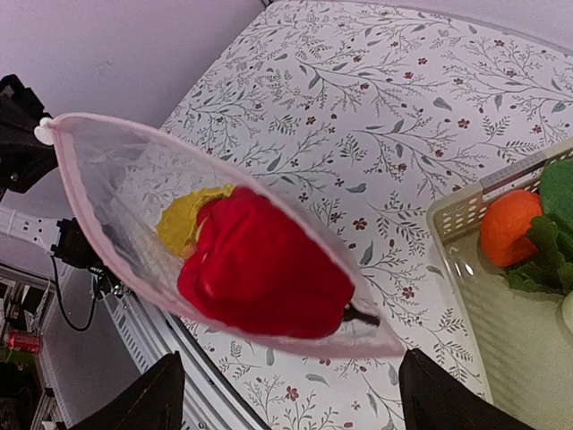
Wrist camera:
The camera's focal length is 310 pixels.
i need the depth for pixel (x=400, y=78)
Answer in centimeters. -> approx. 42.7 centimeters
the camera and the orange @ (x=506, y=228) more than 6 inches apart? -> yes
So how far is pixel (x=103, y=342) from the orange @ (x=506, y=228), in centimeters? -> approx. 69.6 centimeters
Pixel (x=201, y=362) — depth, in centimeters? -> approx. 39.9 centimeters
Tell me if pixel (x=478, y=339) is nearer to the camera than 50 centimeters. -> yes
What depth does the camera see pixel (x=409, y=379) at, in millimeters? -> approx. 83 millimeters
